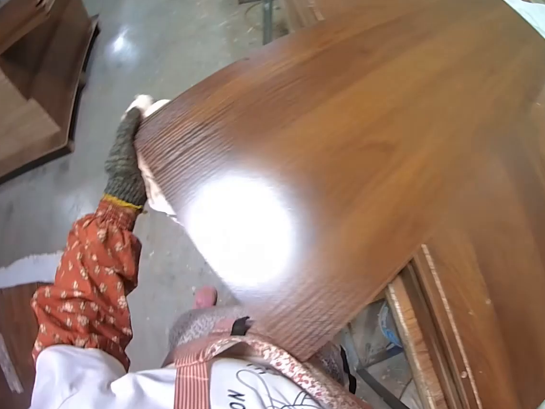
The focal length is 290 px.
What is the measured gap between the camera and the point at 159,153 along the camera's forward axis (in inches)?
13.76

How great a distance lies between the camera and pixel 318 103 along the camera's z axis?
1.213 feet

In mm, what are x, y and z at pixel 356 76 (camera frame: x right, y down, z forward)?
(115, -183, 379)

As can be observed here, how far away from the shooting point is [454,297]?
0.31 m

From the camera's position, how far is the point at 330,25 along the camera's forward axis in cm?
42.5

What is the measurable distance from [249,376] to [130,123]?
12.65 inches

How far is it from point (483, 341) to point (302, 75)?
455 millimetres

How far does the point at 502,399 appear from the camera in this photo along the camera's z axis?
25.5 cm

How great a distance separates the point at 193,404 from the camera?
171mm

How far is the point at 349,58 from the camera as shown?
39.3 centimetres

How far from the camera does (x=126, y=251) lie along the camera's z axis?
0.33 meters

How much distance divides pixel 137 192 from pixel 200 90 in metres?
0.16

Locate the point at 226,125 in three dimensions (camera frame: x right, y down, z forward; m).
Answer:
(-0.061, -0.097, 0.359)

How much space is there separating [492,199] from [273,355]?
13.85 inches

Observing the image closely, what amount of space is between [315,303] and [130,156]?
0.28 metres

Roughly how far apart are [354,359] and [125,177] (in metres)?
1.17

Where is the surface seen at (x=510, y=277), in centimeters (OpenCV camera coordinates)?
(32.8, 11.4, 30.8)

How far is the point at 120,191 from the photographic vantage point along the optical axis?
1.121 feet
